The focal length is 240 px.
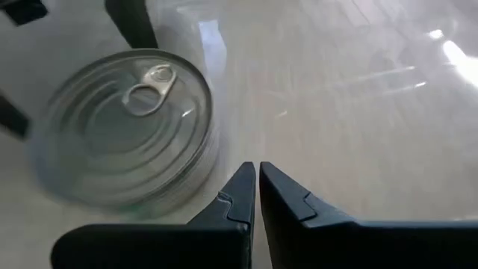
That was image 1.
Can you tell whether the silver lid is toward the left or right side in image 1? left
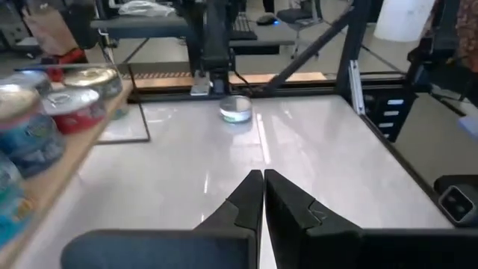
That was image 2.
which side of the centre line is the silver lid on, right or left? left
